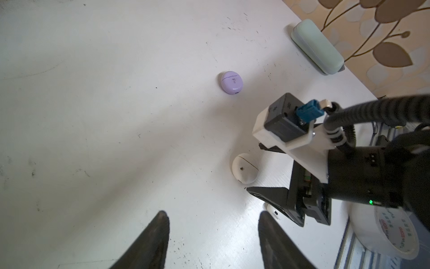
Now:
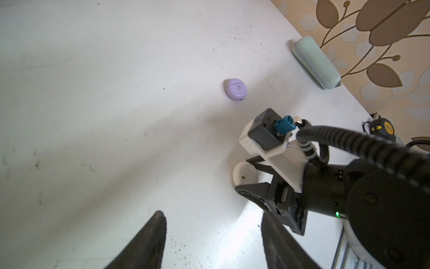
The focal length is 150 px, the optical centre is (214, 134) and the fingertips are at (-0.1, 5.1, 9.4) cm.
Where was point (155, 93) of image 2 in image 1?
[147, 93]
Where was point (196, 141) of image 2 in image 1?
[192, 139]
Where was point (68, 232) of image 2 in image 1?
[68, 237]
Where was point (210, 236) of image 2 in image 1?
[209, 234]
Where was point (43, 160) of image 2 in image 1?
[38, 169]
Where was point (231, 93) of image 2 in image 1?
[226, 87]
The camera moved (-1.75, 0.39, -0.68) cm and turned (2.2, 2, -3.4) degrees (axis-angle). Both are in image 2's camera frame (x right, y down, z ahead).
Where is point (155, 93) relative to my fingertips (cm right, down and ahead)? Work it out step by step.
Match in image 1: (147, 93)
Lens distortion: small
With the camera's turn undone = (147, 93) rotated by (-2.2, -2, 3.4) degrees = (144, 94)
Shift in x = 144 − 155 = -11 px
Pixels from centre = 144 − 214 = -70 px
Depth = (focal length × move right − pixels from centre × move ahead) / shift = (150 × (-1.75) − (-70) × (-0.68)) / (-11) = (-262.5 − 47.6) / (-11) = -310.1 / (-11) = 28.2 cm
Right of the camera ≈ -11.2 cm
Down from the camera ≈ -7.1 cm
Offset = (right, down, depth) − fingertips = (-11.2, -7.1, 28.2) − (-0.1, 5.1, 9.4) = (-11.1, -12.2, 18.8) cm
Between the fingers? no
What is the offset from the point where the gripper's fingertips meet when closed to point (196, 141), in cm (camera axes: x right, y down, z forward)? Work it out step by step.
Match in image 1: (192, 139)
Lens distortion: small
With the camera's turn undone = (192, 139) rotated by (-2.2, -2, 3.4) degrees = (186, 143)
Shift in x = 186 − 196 = -10 px
Pixels from centre = 186 − 214 = -28 px
Depth = (focal length × move right − pixels from centre × move ahead) / shift = (150 × (-1.75) − (-28) × (-0.68)) / (-10) = (-262.5 − 19.04) / (-10) = -281.54 / (-10) = 28.2 cm
Right of the camera = (x − centre x) × depth / focal length = (196 − 214) × 28.2 / 150 = -3.4 cm
Down from the camera = (y − centre y) × depth / focal length = (141 − 134) × 28.2 / 150 = 1.3 cm
Offset = (right, down, depth) − fingertips = (-3.4, 1.3, 28.2) − (-0.1, 5.1, 9.4) = (-3.3, -3.8, 18.8) cm
Between the fingers? no
